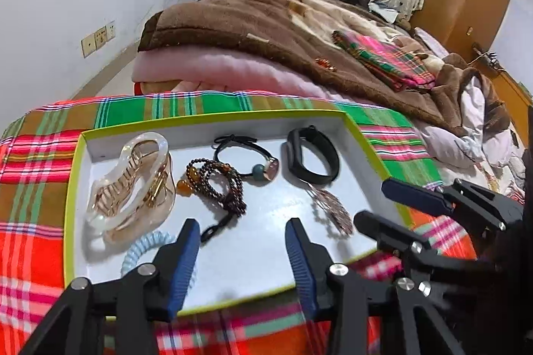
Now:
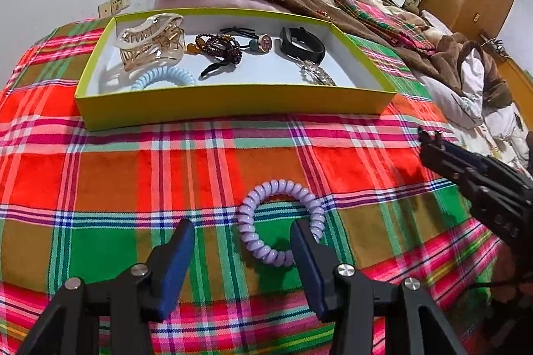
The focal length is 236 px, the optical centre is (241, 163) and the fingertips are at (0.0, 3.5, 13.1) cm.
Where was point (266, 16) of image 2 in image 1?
[270, 116]
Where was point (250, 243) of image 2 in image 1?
out of view
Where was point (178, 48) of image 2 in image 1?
[167, 196]
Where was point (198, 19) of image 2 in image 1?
[188, 129]
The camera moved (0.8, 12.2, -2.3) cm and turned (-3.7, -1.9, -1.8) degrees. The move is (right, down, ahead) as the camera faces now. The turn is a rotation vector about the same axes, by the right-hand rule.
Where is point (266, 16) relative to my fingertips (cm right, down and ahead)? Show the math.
In image 1: (270, 116)
Lens distortion: too large to triangulate
Estimated depth: about 24.8 cm
Right of the camera: about 3.2 cm
Down from the camera: about -18.2 cm
Offset = (right, down, depth) - fingertips = (3.2, -18.2, 24.8) - (0.0, 3.5, 13.1) = (3.2, -21.7, 11.7) cm
Is that point where the fingertips would close? no
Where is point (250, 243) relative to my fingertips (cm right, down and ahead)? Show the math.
In image 1: out of view, so can't triangulate
Estimated depth: about 11.8 cm
Right of the camera: about 0.5 cm
Down from the camera: about 4.2 cm
Offset = (right, down, depth) - fingertips = (0.5, 4.2, 11.8) - (0.0, 3.5, 13.1) = (0.5, 0.7, -1.3) cm
Is that point where the fingertips would close? yes
